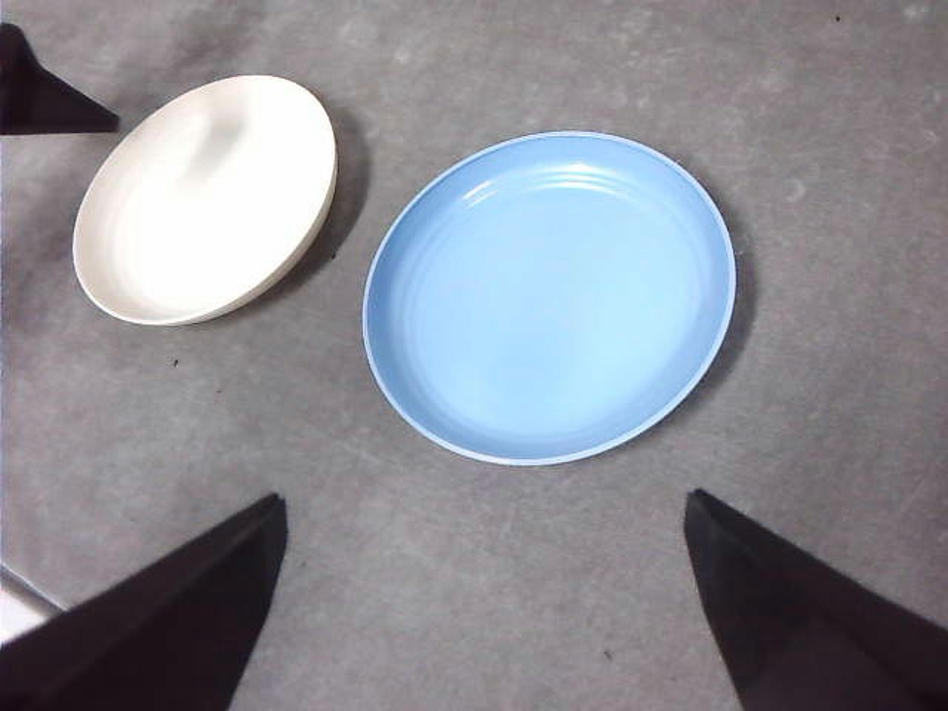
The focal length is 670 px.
The sideways direction that takes the gripper toward the white plate near (212, 196) is left.
Sliding the white plate near (212, 196) over to the blue plate near (548, 304) would move it in the image in this vertical direction: down.
Left/right direction to push the white plate near (212, 196) to the blue plate near (548, 304): right.
